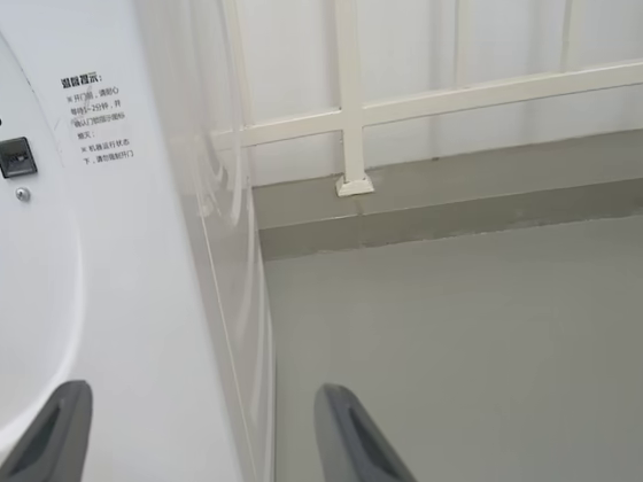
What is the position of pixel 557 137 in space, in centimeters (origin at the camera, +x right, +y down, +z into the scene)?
(45.1, -19.8, 125.5)

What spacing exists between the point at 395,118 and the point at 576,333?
499 millimetres

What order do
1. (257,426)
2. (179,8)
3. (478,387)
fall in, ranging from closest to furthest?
(179,8) < (257,426) < (478,387)

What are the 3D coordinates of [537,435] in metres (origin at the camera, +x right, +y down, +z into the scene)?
(0.232, 0.214, 0.654)

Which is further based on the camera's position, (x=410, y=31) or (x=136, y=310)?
(x=410, y=31)

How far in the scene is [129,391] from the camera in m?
0.35

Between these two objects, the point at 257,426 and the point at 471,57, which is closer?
the point at 257,426

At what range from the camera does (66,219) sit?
0.32 meters

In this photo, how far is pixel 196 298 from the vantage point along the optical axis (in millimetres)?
331

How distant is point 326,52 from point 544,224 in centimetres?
49.0

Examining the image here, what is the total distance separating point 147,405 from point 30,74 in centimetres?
22.3

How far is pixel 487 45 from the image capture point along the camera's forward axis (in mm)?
1118

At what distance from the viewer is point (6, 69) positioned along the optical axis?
27.8 centimetres

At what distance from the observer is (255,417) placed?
49.0 centimetres

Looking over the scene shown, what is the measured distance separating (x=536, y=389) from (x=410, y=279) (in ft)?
1.00

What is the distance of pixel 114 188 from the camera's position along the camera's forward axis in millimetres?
298

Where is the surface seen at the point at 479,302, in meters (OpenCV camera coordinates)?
(0.230, 0.096, 0.907)

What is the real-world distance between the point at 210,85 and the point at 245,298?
19.0 cm

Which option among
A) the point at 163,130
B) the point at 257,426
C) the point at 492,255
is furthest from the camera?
the point at 492,255

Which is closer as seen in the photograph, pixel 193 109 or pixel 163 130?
pixel 163 130

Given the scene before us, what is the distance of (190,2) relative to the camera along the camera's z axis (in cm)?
40.6

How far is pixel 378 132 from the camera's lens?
120.7 cm

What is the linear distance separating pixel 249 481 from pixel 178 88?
30.1cm
